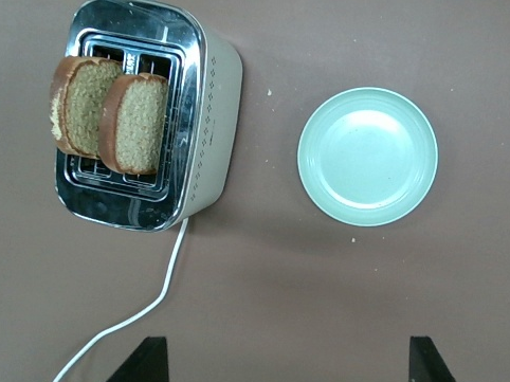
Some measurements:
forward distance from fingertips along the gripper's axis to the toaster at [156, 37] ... 27.8 centimetres
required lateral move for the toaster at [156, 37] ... left
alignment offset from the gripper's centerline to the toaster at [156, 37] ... 15.6 centimetres to the left, 19.7 centimetres up
